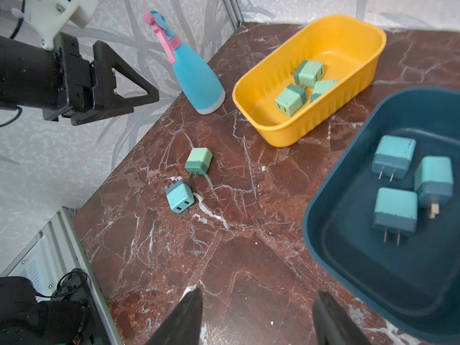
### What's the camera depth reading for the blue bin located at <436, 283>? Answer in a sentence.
From the viewpoint of this photo, the blue bin is 21.8 cm away.

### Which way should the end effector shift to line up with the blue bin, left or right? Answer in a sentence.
Horizontally, the blue bin is offset from the gripper to the right.

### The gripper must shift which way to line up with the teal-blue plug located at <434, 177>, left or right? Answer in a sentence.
Measured against the claw, the teal-blue plug located at <434, 177> lies right.

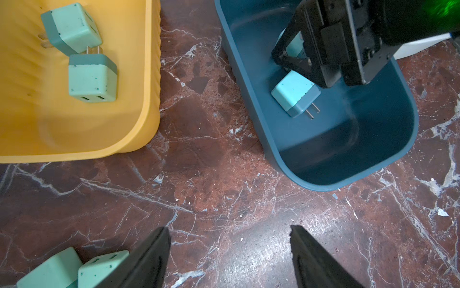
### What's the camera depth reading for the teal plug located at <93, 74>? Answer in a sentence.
From the viewpoint of this photo, the teal plug located at <93, 74> is 18.1 cm away.

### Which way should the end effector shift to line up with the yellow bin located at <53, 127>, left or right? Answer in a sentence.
Horizontally, the yellow bin is offset from the gripper to the left.

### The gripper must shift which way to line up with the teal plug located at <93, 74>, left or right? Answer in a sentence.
Measured against the claw, the teal plug located at <93, 74> lies left.

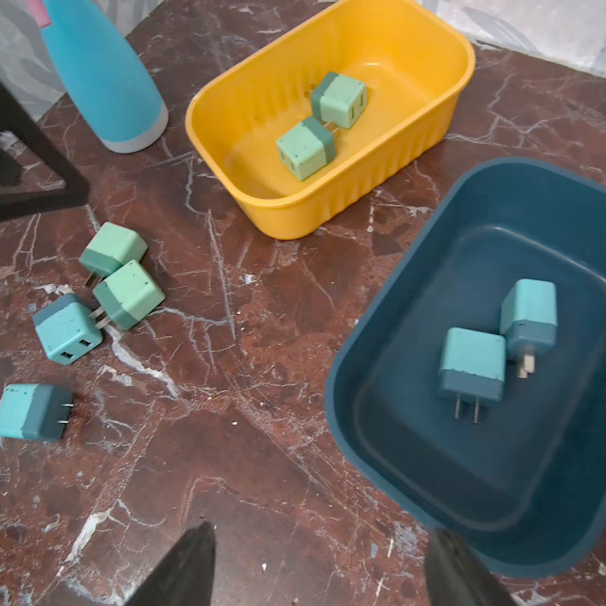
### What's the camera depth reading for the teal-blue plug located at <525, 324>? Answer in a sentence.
From the viewpoint of this photo, the teal-blue plug located at <525, 324> is 25.4 cm away.

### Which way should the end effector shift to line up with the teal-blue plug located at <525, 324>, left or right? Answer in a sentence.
Horizontally, the teal-blue plug located at <525, 324> is offset from the gripper to the right.

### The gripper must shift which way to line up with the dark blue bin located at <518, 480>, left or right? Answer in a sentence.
Measured against the claw, the dark blue bin lies right.

